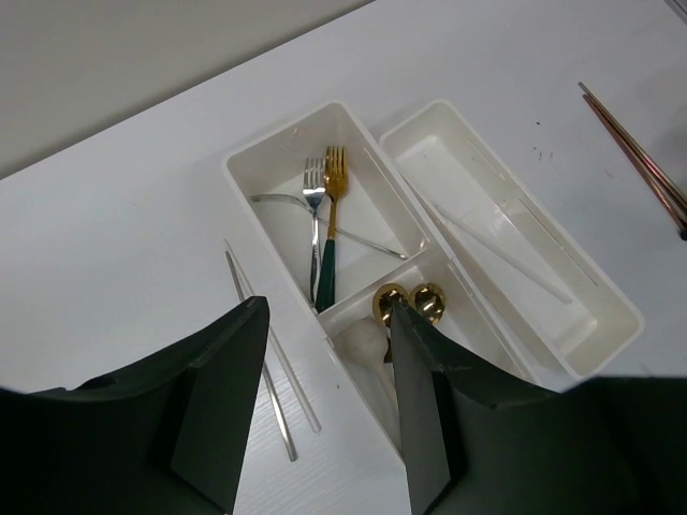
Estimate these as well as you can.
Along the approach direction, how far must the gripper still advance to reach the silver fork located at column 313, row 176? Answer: 29.0 centimeters
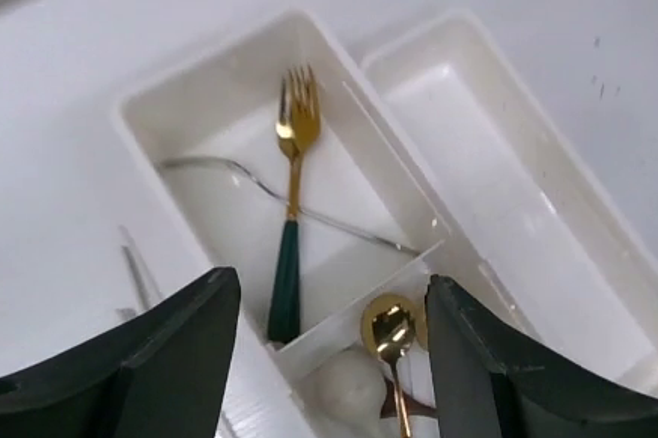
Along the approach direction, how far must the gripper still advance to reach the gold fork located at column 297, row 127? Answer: 23.9 centimeters
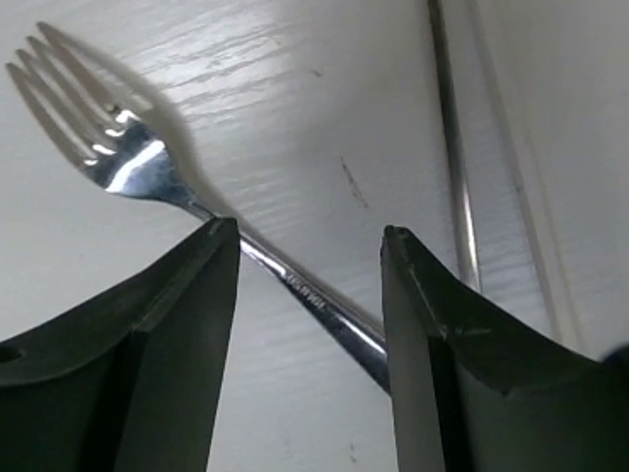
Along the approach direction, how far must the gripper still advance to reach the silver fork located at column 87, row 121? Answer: 4.7 centimeters
